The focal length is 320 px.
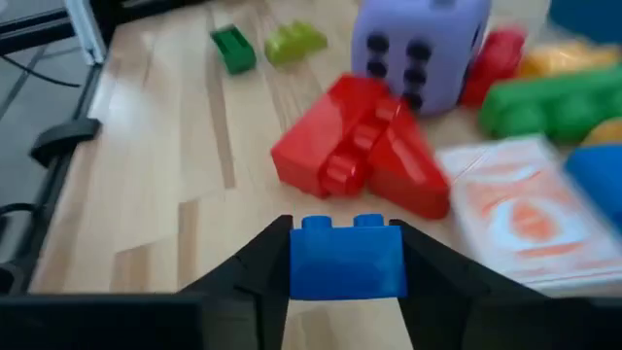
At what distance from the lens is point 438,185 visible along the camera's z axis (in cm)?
17.5

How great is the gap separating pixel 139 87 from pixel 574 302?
15.61 inches

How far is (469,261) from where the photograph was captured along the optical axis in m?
0.074

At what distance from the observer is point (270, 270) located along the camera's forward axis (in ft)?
0.225

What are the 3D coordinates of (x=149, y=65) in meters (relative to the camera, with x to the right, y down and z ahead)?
(-0.193, -0.133, 0.375)

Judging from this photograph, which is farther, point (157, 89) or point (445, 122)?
point (157, 89)

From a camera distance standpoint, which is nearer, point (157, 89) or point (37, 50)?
point (157, 89)

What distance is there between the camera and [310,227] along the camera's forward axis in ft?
0.292

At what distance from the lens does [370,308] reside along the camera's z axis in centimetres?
16.8

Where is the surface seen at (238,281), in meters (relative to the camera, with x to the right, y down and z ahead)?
(-0.015, 0.021, 0.063)

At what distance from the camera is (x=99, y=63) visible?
1.300 feet

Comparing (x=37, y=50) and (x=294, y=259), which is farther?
(x=37, y=50)

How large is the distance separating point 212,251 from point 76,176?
6.22 inches

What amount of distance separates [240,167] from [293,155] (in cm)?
6.1

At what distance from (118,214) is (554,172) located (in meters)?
0.292

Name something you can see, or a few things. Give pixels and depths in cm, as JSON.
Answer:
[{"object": "white card", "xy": [520, 215], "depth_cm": 17.0}, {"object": "blue brick", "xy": [347, 256], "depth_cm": 8.6}, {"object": "red brick", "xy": [355, 151], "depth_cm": 20.9}]

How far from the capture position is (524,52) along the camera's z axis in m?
0.288

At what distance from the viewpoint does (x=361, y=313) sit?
0.548ft
